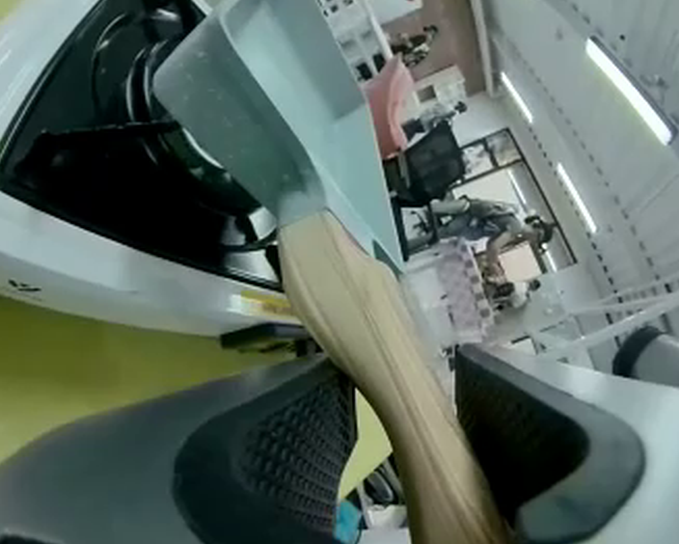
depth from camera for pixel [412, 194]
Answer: 1.83m from the camera.
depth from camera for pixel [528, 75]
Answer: 3.58m from the camera.
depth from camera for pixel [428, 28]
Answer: 3.81m from the camera.
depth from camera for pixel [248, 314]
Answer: 0.21m from the camera.
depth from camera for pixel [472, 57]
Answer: 4.37m from the camera.
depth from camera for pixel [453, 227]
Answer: 2.39m from the camera.
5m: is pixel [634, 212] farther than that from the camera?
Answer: No
